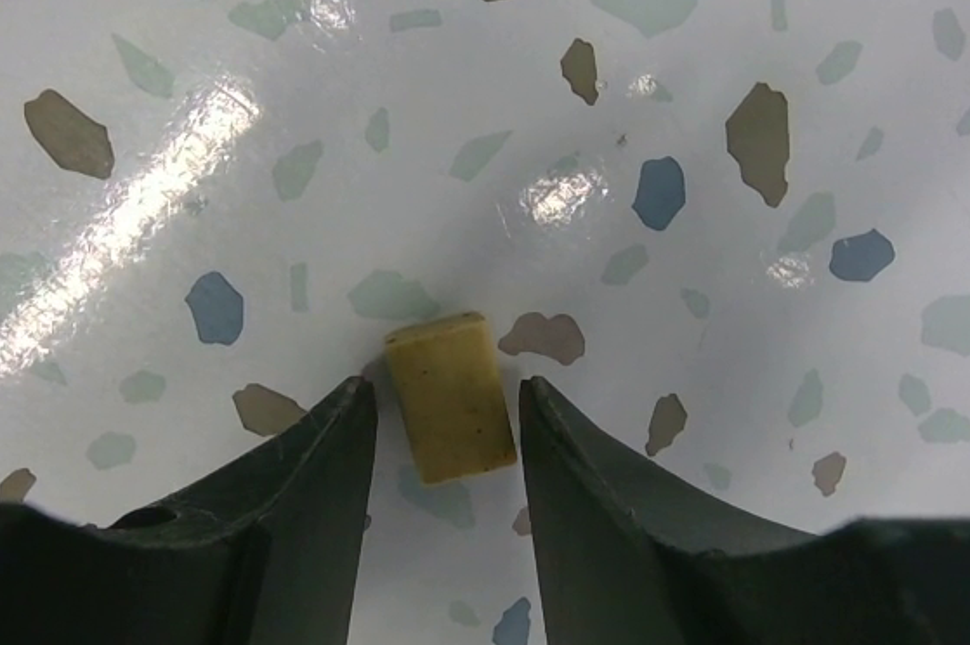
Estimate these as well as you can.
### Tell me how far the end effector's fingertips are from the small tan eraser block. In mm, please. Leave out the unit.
8

